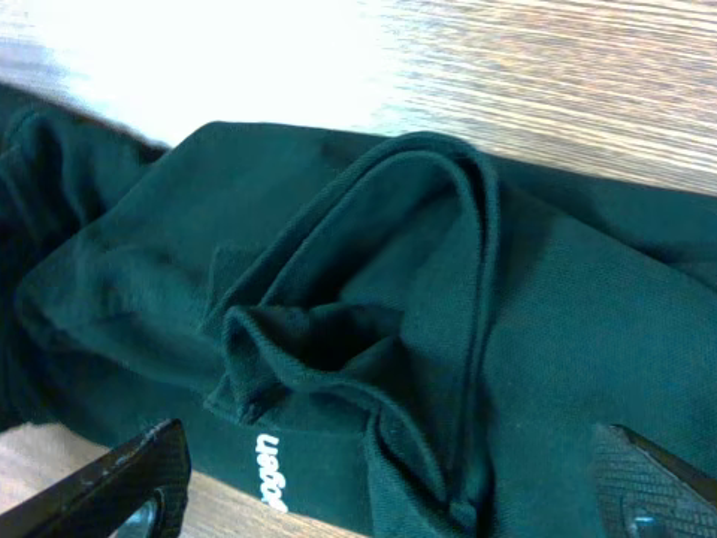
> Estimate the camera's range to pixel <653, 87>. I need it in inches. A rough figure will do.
6 inches
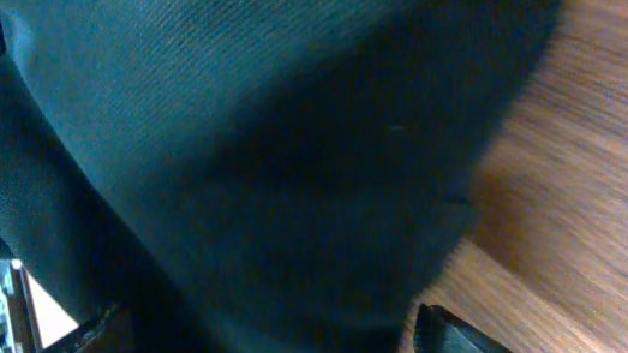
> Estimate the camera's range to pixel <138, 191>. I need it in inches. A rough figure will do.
4 inches
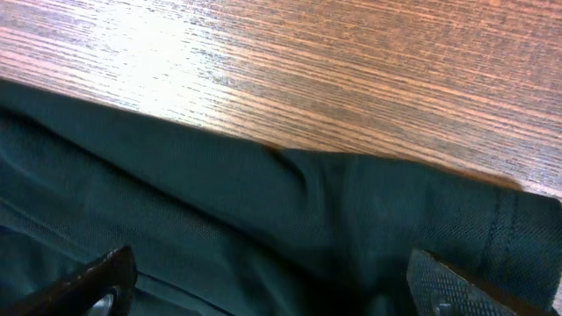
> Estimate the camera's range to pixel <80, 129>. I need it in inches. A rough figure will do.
6 inches
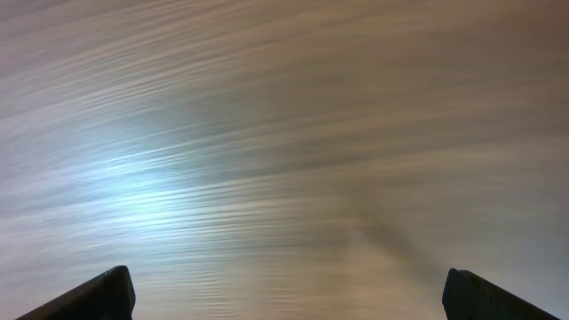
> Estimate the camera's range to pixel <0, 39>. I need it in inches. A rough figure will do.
9 inches
